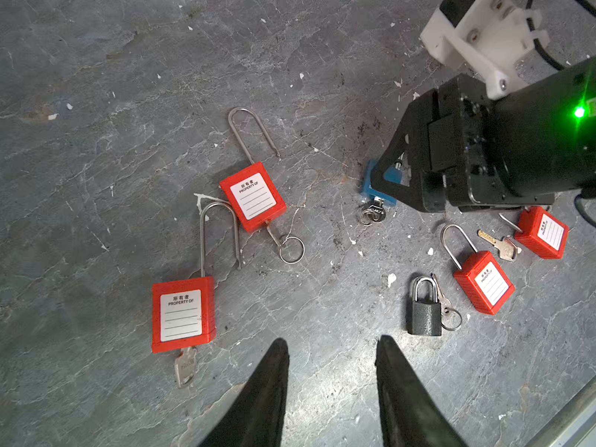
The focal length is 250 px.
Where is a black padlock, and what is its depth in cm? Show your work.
Pixel: (425, 313)
Endpoints: (411, 305), (440, 306)
Apparent size = √((440 − 411)² + (306 − 305)²) = 29 px
True size ≈ 2.9 cm
Distance from the camera = focal length × true size / apparent size = 250 × 2.9 / 29 = 25.0 cm
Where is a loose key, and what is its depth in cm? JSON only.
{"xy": [498, 244], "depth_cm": 27.7}
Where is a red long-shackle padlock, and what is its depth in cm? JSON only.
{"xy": [183, 315], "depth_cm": 18.4}
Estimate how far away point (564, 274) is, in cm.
29.2
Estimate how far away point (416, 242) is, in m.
0.26
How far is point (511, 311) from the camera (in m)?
0.27
